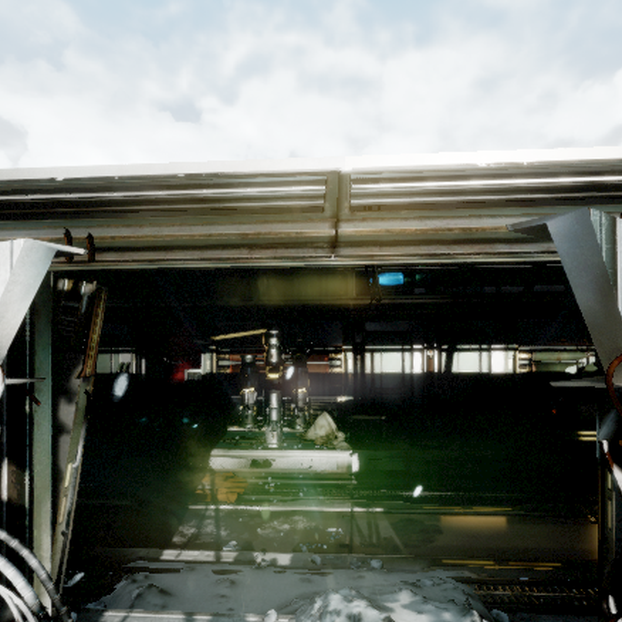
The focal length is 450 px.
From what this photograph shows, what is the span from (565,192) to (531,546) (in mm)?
4406

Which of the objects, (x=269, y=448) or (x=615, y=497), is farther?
(x=269, y=448)

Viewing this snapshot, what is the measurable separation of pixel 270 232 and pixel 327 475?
6.60 metres

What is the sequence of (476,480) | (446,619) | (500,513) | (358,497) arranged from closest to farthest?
1. (446,619)
2. (500,513)
3. (358,497)
4. (476,480)

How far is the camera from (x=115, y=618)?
364 centimetres

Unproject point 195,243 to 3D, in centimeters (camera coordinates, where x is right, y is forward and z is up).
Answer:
(-77, 311, 45)

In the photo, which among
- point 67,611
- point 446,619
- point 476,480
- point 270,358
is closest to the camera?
point 67,611

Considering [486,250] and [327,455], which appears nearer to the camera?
[486,250]

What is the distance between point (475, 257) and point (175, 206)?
10.4 feet

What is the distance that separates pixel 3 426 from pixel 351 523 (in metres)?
5.03

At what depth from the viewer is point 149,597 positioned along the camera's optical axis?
176 inches

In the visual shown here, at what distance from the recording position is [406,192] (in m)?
4.24

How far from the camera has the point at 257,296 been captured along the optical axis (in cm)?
977

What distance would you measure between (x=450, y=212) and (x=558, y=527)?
5.45 metres

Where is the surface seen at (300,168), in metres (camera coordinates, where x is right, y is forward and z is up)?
(-0.13, 5.81, 1.79)

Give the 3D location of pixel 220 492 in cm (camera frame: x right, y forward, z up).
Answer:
(-152, 760, -306)

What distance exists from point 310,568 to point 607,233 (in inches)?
195

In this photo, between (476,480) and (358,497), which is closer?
(358,497)

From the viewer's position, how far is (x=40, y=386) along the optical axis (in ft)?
9.33

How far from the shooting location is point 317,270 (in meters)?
9.17

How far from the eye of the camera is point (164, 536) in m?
6.19

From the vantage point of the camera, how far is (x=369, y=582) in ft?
15.4

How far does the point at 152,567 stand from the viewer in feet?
17.4
